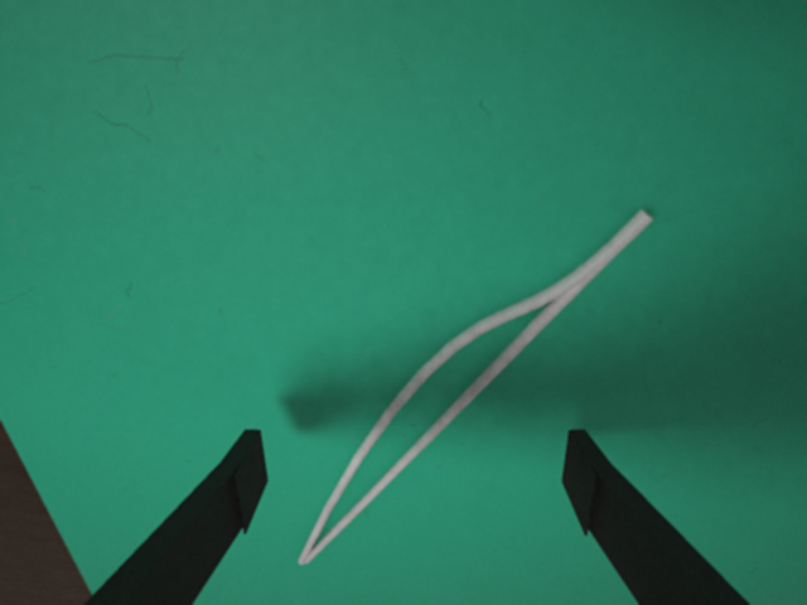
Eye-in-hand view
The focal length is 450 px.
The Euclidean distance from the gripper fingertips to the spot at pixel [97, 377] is 12.1 cm.
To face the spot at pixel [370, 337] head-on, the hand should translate 1.5 cm left and 4.2 cm up.
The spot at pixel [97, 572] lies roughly 27.5 cm from the fingertips.
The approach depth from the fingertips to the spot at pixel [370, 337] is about 0.7 cm.
